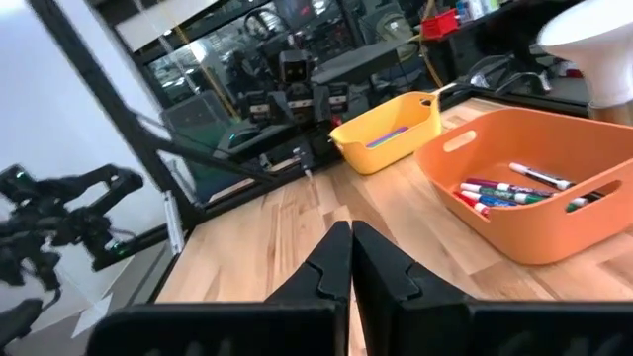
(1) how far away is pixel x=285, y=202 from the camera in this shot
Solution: 67.6 cm, roughly.
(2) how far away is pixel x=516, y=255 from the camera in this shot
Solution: 28.9 cm, roughly.
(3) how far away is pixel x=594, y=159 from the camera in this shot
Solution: 31.4 cm, roughly.
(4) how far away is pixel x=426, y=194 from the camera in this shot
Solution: 47.1 cm, roughly.
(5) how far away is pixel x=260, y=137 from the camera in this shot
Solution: 108.3 cm, roughly.
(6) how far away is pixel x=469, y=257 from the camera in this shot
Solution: 33.3 cm, roughly.
